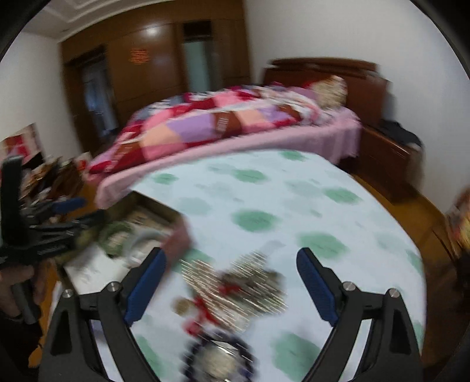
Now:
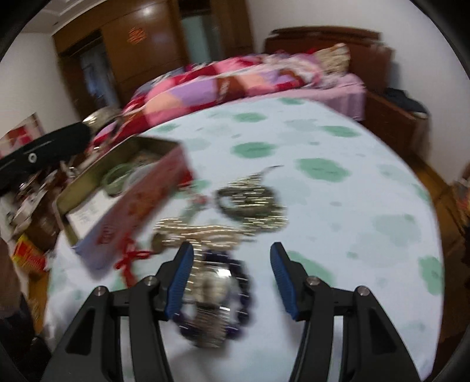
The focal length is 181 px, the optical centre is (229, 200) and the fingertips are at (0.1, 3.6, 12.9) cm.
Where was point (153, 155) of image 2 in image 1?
[152, 214]
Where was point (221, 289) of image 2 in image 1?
[228, 364]
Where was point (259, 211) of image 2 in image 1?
[263, 298]
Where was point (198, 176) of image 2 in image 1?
[200, 249]
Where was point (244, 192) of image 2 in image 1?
[248, 277]
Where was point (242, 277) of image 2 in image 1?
[247, 357]
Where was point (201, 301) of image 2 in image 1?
[210, 374]
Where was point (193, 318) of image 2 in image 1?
out of view
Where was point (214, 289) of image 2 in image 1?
[223, 366]
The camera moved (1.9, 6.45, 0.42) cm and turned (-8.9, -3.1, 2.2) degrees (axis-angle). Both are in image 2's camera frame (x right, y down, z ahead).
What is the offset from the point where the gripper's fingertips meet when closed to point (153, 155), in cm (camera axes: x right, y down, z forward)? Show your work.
Match in image 1: (152, 214)
Lens distortion: too large to triangulate
Estimated depth: about 29.9 cm
Right of the camera: about -13.8 cm
Down from the camera: about -8.2 cm
From the fingertips = (right, down, depth) - fingertips = (-13.8, -8.2, 29.9) - (0.1, 3.6, 12.9) = (-13.9, -11.8, 17.0) cm
Would the fingertips close on that exact spot? no
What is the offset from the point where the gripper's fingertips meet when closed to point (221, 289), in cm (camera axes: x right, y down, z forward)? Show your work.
Match in image 1: (228, 364)
Lens distortion: too large to triangulate
Estimated depth: about 12.8 cm
Right of the camera: about -0.6 cm
Down from the camera: about 6.9 cm
From the fingertips = (right, down, depth) - fingertips = (-0.6, 6.9, 12.8) - (0.1, 3.6, 12.9) = (-0.7, 3.3, -0.1) cm
Would the fingertips close on that exact spot? no
